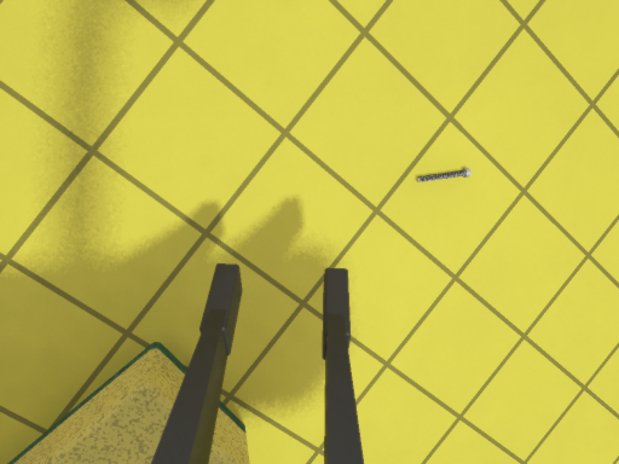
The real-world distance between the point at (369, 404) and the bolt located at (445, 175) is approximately 12.0 cm.
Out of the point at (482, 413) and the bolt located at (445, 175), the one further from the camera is the point at (482, 413).
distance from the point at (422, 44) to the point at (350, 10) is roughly 3.6 cm
